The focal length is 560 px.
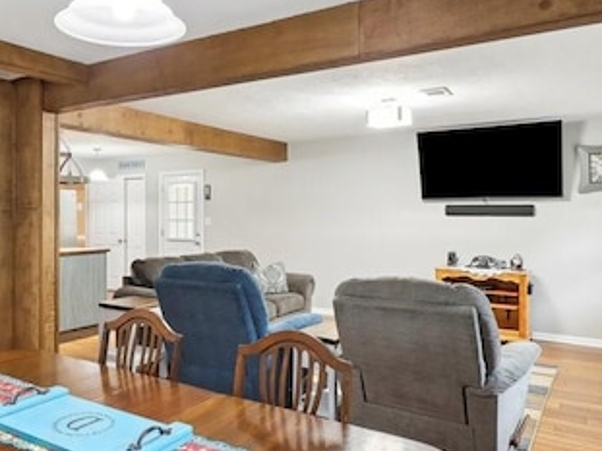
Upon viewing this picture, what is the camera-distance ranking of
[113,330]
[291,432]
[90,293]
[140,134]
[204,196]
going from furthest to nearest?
[204,196]
[90,293]
[140,134]
[113,330]
[291,432]

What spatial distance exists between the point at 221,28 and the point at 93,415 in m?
2.17

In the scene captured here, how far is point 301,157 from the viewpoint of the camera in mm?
8306

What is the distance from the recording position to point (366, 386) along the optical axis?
129 inches

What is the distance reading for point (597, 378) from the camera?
5.38 m

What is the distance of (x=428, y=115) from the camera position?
6281 millimetres

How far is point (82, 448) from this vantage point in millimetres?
1373

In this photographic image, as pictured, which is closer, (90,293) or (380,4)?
(380,4)

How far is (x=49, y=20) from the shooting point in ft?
9.05

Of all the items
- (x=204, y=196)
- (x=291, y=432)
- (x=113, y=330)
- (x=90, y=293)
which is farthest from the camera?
(x=204, y=196)

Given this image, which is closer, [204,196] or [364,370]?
[364,370]

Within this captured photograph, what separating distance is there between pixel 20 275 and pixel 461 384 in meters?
2.93

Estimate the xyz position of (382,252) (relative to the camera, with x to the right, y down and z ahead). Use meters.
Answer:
(1.00, 0.35, 7.79)

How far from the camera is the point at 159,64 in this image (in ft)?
10.9

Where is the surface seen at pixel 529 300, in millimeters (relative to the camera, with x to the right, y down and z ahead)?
(2462, 837, 6910)

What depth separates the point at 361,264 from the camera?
793cm

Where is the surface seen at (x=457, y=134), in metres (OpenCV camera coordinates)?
(1.78, -1.09, 7.12)

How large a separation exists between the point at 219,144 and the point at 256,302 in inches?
146

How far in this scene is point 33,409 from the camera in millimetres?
1627

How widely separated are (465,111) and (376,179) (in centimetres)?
192

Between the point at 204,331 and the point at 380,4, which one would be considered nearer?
the point at 380,4

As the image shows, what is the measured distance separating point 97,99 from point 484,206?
16.6 ft

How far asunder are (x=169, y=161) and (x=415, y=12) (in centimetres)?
717
